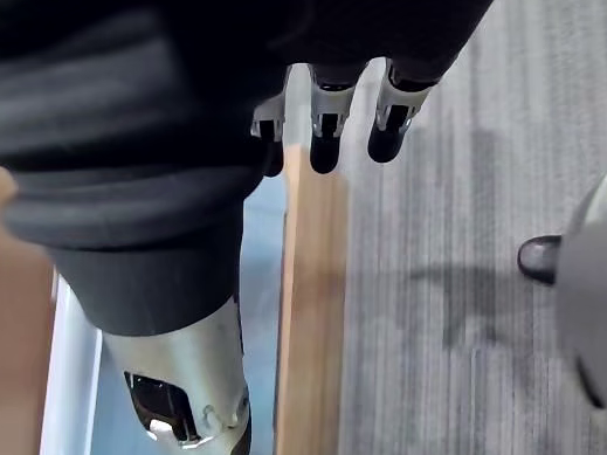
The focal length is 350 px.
The distance from the camera to the spot at (147, 126) is 2 inches.
The spot at (301, 253) lies at a distance from the spot at (537, 448) of about 16 inches.
From the viewpoint of this photo, the spot at (301, 253) is 21 inches away.
Measured from the camera, the spot at (324, 401) is 23 inches away.
Checking the spot at (353, 184) against the spot at (537, 448), the farther from the camera turns out to be the spot at (353, 184).
Along the camera's viewing axis, the spot at (447, 450) is 21 inches out.
The segment joining the spot at (353, 184) and the spot at (447, 450) has a length of 18 inches.
